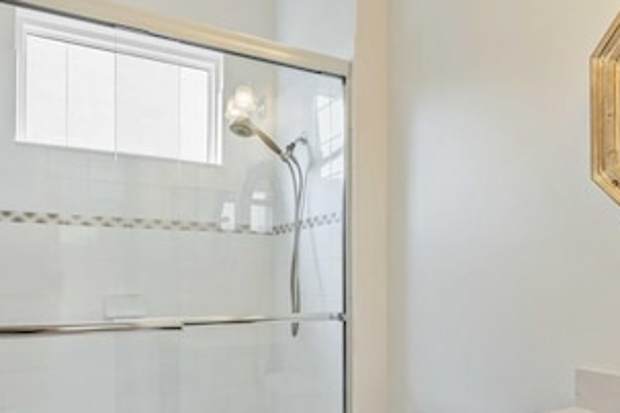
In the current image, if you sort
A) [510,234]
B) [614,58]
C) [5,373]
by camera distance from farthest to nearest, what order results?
[5,373], [510,234], [614,58]

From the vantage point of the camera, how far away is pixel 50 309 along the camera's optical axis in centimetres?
192

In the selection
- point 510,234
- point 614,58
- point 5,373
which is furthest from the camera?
point 5,373

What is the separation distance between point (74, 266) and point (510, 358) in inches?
61.5

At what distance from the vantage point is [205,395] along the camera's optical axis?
81.8 inches

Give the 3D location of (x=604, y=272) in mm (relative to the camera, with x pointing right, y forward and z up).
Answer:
(655, 1079, -147)

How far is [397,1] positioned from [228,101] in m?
0.75

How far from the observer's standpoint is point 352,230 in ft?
6.33

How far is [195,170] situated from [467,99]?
44.9 inches

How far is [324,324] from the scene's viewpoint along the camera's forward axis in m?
2.02

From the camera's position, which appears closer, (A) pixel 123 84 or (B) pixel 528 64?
(B) pixel 528 64

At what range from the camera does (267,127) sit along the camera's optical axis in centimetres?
224

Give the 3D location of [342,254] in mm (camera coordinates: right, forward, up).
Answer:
(137, 1992, -192)

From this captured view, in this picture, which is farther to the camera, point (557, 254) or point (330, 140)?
point (330, 140)

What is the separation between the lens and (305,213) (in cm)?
218

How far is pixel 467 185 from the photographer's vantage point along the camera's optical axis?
1.52 m

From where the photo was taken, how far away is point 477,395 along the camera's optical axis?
140 cm

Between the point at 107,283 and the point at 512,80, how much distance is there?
5.13ft

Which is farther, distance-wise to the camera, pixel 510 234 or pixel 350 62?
pixel 350 62

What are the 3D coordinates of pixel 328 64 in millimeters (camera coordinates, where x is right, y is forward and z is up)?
(86, 2042, 517)

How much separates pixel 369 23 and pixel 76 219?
4.26 ft

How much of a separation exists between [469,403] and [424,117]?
938mm

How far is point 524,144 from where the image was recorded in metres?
1.33
